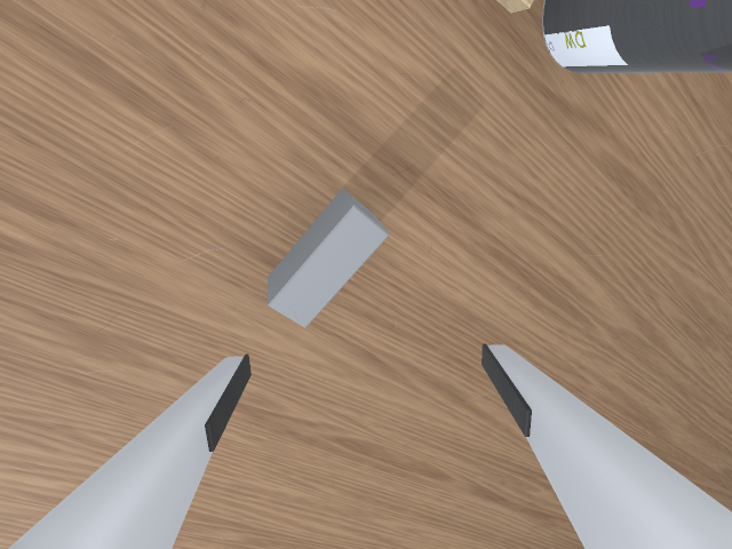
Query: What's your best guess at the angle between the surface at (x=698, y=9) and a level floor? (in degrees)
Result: 90
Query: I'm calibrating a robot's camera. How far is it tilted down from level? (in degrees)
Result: 61
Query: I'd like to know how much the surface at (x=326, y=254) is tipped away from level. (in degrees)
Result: 0
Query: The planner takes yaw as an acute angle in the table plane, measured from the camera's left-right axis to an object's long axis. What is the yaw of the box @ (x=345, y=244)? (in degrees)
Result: 48
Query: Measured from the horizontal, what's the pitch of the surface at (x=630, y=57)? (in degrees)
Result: 90
